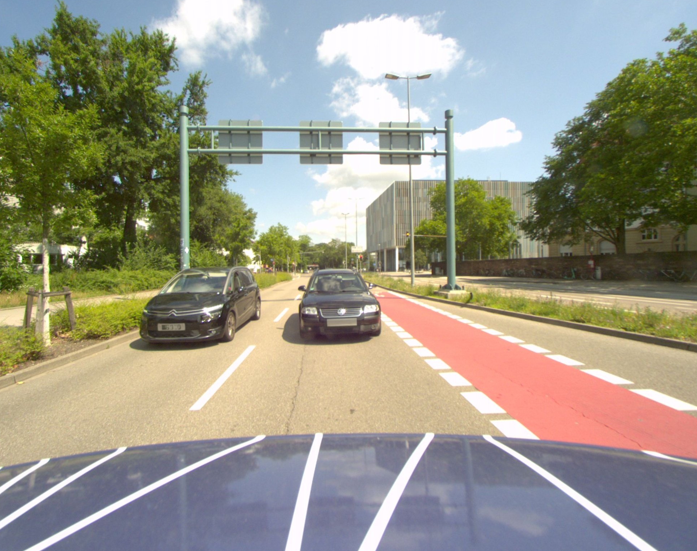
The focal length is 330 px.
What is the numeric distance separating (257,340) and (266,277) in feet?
61.7

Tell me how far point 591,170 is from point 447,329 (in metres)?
25.9

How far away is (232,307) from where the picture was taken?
7195mm

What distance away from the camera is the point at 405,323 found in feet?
30.5

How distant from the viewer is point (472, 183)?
177 feet

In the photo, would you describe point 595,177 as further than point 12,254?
Yes

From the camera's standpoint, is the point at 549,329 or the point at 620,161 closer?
the point at 549,329

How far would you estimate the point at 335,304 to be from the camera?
251 inches

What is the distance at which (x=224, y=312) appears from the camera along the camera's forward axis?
6547 millimetres

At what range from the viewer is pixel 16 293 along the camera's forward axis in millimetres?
13152

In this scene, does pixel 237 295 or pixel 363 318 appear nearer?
pixel 363 318

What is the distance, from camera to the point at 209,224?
33147 mm

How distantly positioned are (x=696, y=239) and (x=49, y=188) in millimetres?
44673

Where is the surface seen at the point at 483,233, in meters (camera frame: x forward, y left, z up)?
(51.51, -20.00, 6.30)

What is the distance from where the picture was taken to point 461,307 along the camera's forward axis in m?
11.5

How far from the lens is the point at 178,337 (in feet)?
19.4

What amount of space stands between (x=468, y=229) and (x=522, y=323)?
46.2 m

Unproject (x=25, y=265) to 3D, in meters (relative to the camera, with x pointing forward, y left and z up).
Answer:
(14.14, 15.39, 0.45)

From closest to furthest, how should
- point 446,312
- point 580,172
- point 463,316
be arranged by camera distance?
point 463,316, point 446,312, point 580,172

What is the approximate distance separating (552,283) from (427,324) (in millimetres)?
26798

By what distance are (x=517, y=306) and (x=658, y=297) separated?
1336 cm

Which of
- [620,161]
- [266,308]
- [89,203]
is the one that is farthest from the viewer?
[620,161]

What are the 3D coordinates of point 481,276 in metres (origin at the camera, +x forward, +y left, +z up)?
(44.35, -16.80, -0.18)
